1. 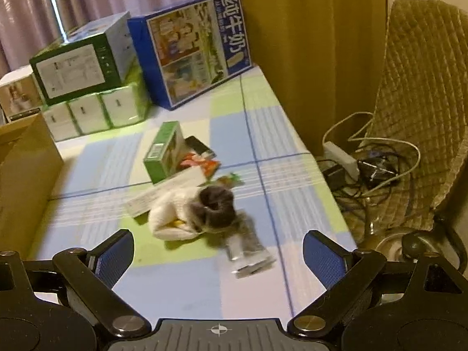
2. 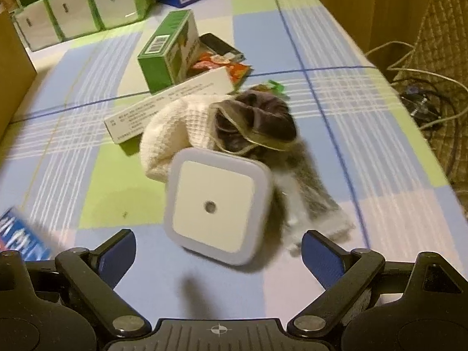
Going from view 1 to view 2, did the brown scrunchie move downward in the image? No.
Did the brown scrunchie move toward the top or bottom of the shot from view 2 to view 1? Bottom.
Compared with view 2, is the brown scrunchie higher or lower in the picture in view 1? Lower.
